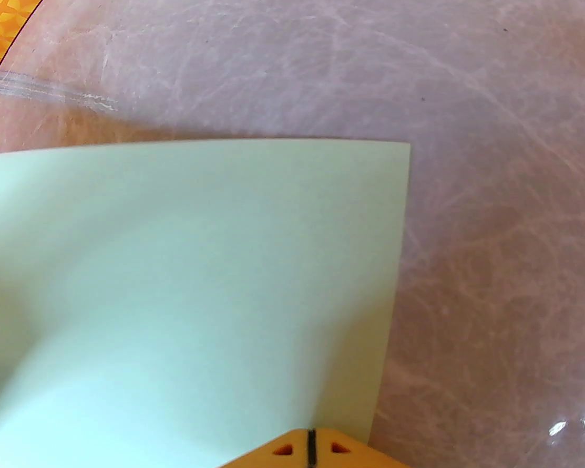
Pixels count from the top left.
Input: Compare the depth of the surface at 288,62 and the surface at 91,180; which is closer to the camera?
Output: The surface at 288,62 sits closer.
Input: Compare the depth of the sheet at 184,284 and the surface at 467,122; which is closer to the camera?
Output: The surface at 467,122 sits closer.
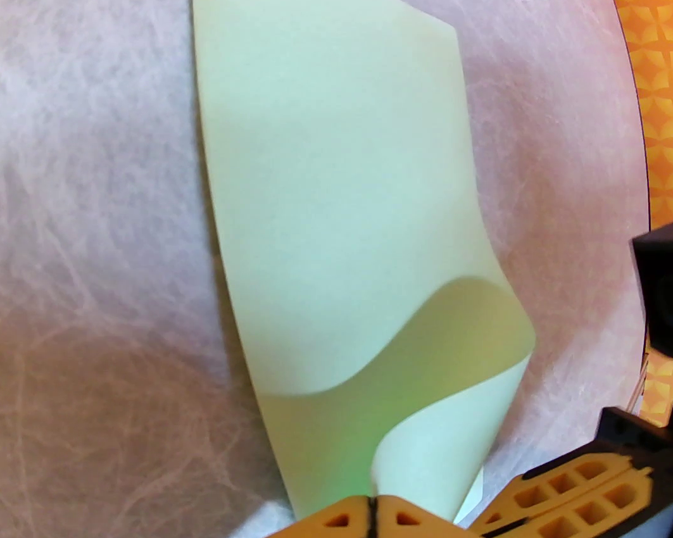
Input: Compare the depth of the surface at 605,344 and the surface at 206,199; which is closer to the camera?
Output: The surface at 206,199 sits closer.
Input: Compare the depth of the surface at 152,535 and the table at 573,294; which is closer to the camera?
Output: The surface at 152,535 sits closer.
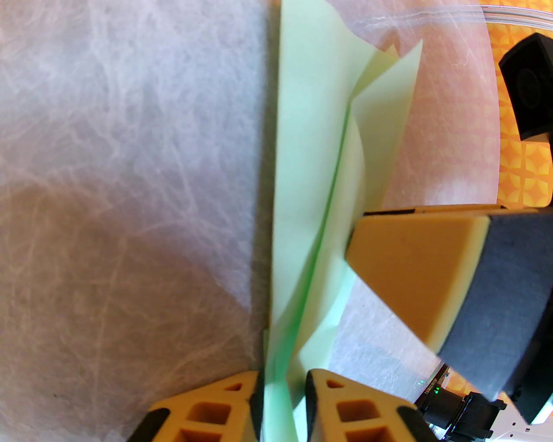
Input: Compare the depth of the paper at 306,151 and the surface at 346,307; which is closer to the camera?
Output: The paper at 306,151 sits closer.
Input: Compare the depth of the surface at 332,83 and the surface at 154,194; which is closer to the camera?
Output: The surface at 154,194 sits closer.
